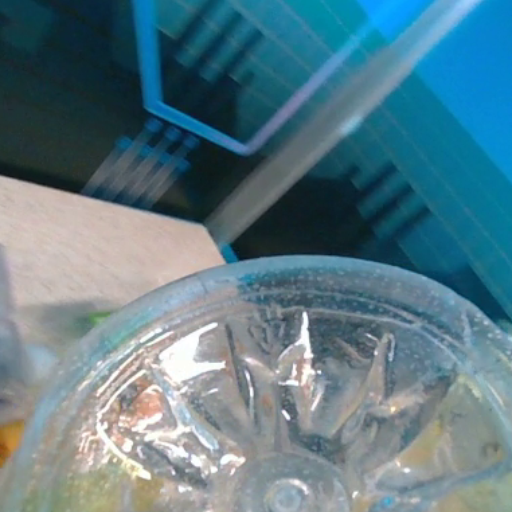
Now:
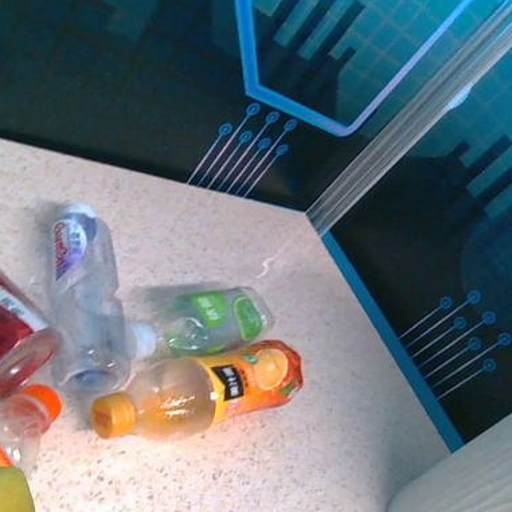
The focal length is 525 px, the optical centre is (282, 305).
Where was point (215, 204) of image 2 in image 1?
[112, 217]
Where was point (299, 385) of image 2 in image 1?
hidden
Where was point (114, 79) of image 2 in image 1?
[7, 89]
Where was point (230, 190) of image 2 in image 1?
[126, 201]
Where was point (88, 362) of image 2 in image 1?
out of view
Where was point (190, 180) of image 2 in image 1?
[84, 191]
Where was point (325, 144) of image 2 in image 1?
[225, 160]
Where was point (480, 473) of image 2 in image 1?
hidden
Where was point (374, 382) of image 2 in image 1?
hidden
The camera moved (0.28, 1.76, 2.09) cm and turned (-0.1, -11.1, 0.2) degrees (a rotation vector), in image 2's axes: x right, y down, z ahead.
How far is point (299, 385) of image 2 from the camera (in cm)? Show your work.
In image 1: hidden, so can't triangulate
Estimated depth ≈ 49.6 cm
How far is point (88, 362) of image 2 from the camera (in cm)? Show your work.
In image 1: out of view, so can't triangulate
Estimated depth ≈ 36.9 cm
